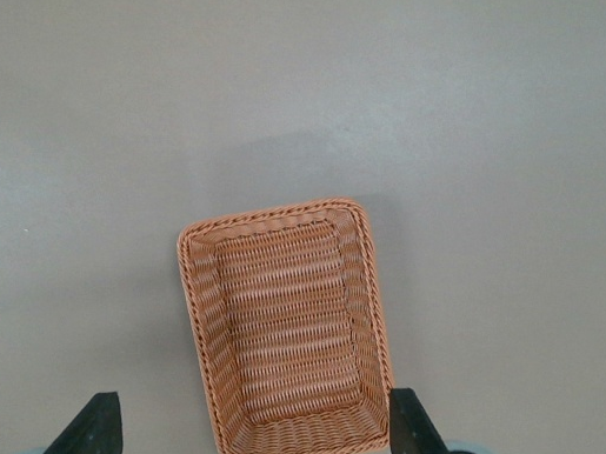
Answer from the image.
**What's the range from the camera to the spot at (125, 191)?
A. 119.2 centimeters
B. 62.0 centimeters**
B

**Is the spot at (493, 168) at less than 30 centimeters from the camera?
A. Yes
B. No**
B

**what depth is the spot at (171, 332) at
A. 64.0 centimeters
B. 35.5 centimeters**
A

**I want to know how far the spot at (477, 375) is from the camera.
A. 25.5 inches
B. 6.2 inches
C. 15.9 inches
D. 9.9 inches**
A

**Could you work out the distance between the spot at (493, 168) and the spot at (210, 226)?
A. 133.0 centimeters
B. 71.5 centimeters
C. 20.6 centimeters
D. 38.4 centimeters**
D

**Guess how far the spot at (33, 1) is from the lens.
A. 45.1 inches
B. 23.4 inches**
B

